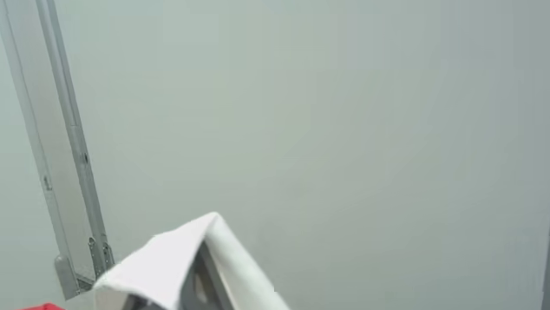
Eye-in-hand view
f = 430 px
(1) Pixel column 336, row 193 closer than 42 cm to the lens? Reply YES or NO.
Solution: NO.
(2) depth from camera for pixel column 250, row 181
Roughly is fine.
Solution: Somewhere near 78 cm.
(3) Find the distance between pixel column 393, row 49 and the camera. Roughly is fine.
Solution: Estimated at 62 cm.
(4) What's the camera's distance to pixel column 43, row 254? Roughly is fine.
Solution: Maybe 98 cm.
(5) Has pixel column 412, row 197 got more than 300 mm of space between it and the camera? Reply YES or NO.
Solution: YES.
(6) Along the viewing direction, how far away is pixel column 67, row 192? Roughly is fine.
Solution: Pixel column 67, row 192 sits about 101 cm away.
